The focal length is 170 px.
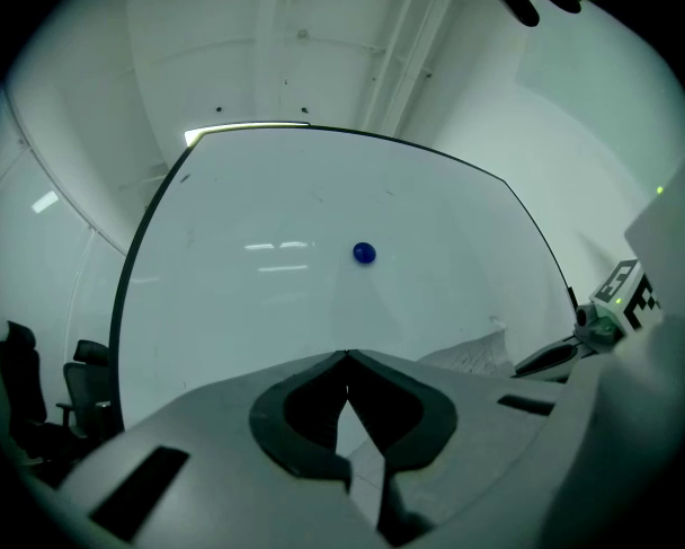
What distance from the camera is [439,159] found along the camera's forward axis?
0.434 m

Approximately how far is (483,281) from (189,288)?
1.408ft

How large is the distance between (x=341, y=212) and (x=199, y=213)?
0.209 meters

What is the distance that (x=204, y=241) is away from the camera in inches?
7.05

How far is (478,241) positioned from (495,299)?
12.3cm

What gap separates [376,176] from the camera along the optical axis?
0.989ft

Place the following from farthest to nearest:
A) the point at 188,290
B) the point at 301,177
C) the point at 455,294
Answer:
the point at 301,177
the point at 455,294
the point at 188,290

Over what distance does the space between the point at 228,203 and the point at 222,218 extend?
2.9cm

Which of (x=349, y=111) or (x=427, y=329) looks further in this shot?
(x=349, y=111)

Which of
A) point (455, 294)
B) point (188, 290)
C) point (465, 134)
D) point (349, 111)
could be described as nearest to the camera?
point (188, 290)

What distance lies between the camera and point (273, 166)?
0.849 ft

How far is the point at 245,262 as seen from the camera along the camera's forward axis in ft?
0.593

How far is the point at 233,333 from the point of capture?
0.489 ft

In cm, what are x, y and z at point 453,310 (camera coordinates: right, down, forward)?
(15.4, 5.1, 21.0)

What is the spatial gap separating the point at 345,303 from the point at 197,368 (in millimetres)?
169

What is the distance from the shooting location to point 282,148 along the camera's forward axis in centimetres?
28.8

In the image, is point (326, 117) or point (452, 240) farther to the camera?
point (326, 117)

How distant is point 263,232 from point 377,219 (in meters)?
0.166

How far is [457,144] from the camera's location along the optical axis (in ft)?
3.797

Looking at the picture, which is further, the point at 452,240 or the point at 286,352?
the point at 452,240

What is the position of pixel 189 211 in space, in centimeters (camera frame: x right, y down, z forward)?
(-22.5, -9.1, 19.1)

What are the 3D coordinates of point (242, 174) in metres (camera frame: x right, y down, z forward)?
(-0.170, -0.170, 0.238)

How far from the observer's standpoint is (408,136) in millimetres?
1748
